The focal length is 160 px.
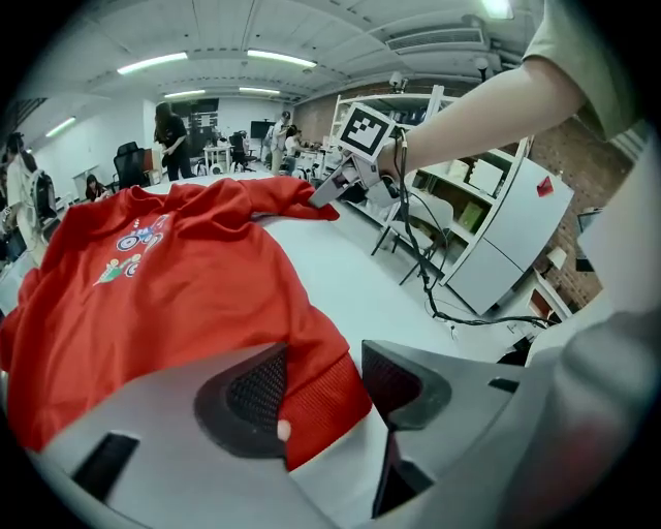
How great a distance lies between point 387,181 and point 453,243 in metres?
2.083

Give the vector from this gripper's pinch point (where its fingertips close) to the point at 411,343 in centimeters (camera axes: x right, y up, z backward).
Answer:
(8.1, -2.8, -3.1)

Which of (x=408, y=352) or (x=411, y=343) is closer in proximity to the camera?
(x=408, y=352)

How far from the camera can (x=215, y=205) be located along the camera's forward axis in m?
0.196

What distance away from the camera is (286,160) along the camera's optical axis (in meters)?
3.770

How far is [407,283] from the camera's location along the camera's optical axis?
1.459m

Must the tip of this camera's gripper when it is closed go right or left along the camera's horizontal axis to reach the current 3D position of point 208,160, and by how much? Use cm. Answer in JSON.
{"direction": "left", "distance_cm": 269.1}

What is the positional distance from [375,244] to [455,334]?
51.70 inches

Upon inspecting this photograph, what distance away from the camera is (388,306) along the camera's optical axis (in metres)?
0.169

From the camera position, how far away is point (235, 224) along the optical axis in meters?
0.201

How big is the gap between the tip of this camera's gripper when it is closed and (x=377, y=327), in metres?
0.055

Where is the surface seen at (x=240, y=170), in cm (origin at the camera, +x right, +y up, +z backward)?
(-195.0, 214.7, -292.2)

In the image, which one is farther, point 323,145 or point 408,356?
point 323,145

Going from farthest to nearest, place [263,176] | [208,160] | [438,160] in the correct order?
[208,160] → [263,176] → [438,160]

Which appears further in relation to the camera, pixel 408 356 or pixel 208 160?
pixel 208 160

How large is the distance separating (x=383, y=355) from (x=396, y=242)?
1.927 meters

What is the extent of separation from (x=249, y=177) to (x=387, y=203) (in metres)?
0.493

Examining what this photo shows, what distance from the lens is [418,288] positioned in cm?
143.3

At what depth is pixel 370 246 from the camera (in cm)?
184.0

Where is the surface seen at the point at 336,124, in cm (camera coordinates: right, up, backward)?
(18.1, 270.3, -235.6)

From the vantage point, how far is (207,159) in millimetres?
2565

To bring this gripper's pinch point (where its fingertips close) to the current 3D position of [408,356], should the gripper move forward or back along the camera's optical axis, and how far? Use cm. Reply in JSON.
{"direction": "back", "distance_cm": 4.4}

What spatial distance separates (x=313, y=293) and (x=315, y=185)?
3076 mm

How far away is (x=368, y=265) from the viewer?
8.46 inches

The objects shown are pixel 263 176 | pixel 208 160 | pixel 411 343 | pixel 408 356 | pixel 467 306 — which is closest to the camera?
pixel 408 356

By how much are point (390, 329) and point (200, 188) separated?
0.360m

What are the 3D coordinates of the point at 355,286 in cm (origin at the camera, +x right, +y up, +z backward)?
(3.4, -2.5, -18.0)
